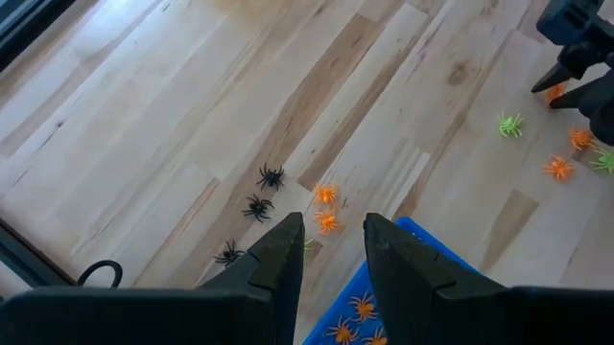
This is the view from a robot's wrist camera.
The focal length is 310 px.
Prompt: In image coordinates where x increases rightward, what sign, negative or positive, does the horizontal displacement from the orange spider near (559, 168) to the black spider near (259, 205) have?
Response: Negative

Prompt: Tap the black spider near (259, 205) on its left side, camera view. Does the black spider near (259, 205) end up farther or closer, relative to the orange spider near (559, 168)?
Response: Closer

